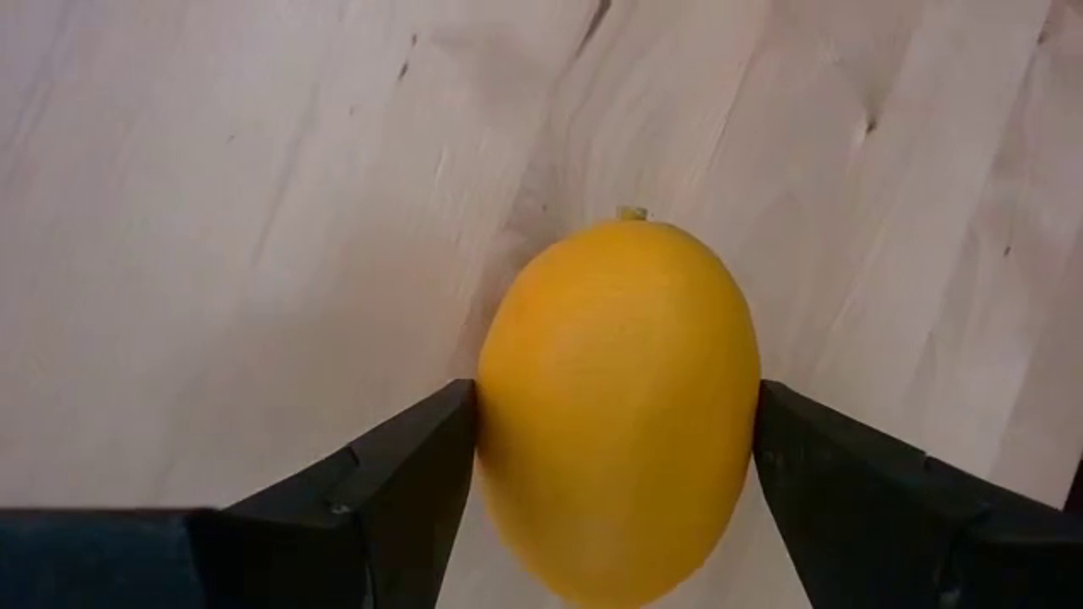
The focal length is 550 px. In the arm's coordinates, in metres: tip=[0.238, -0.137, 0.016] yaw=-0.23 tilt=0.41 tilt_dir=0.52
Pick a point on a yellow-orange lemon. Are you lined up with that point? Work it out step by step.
Yellow-orange lemon: at (618, 406)
Spot straight below the gripper: (597, 405)
Offset right in the image ≈ -0.003 m
Offset up in the image ≈ 0.004 m
Image right, in the arm's axes = (cos(yaw), sin(yaw)) = (cos(-0.23), sin(-0.23)) = (0.974, -0.228)
Image up, in the arm's axes = (-sin(yaw), cos(yaw)) = (0.228, 0.974)
Move = offset right × image right + offset up × image up = -0.003 × (0.974, -0.228) + 0.004 × (0.228, 0.974) = (-0.002, 0.005) m
New position = tip + move = (0.238, -0.137) + (-0.002, 0.005) = (0.236, -0.132) m
Distance to move = √((-0.002)² + 0.005²) = 0.005 m
Lined up (within 0.02 m)? 0.005 < 0.02, so yes
